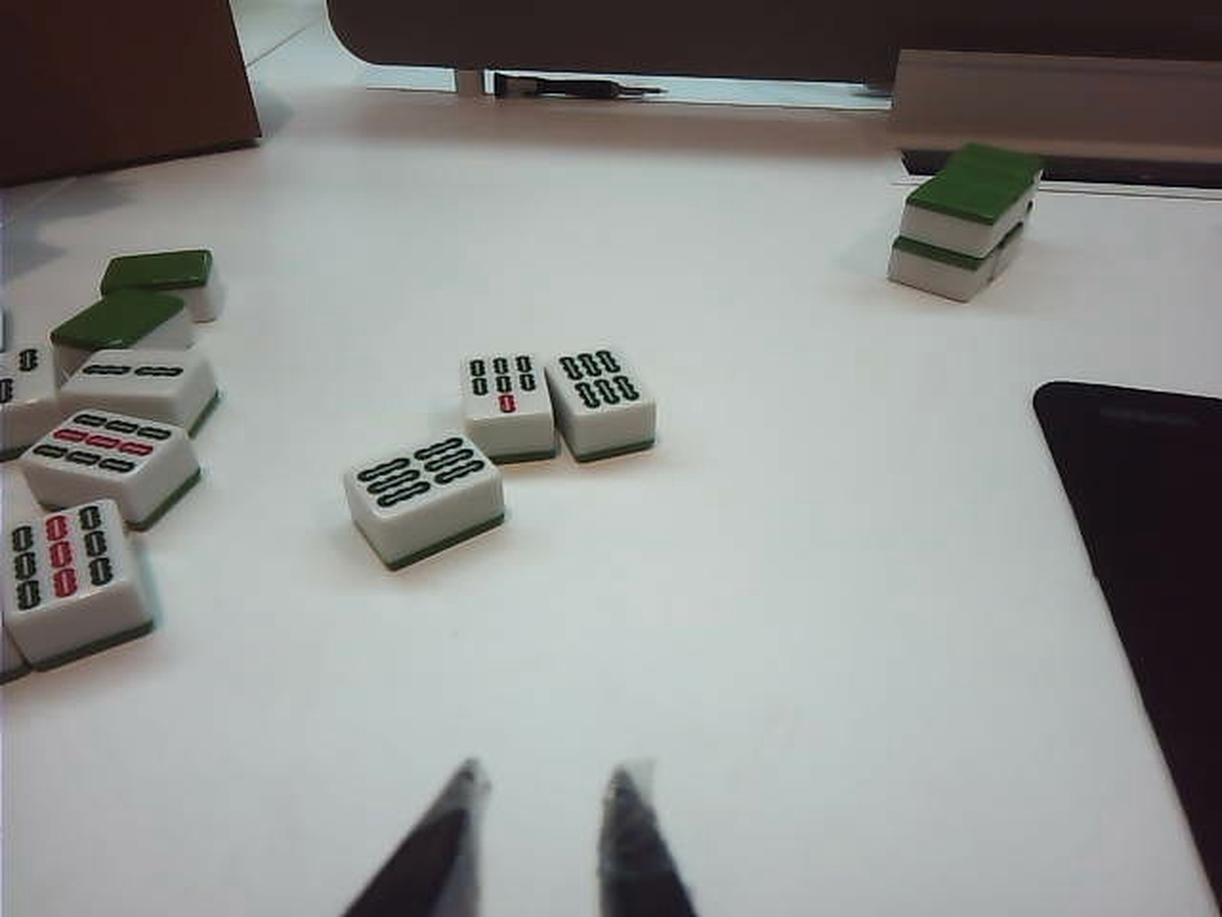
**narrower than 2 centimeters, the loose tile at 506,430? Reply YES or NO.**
NO.

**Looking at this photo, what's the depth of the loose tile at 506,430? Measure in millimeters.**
320

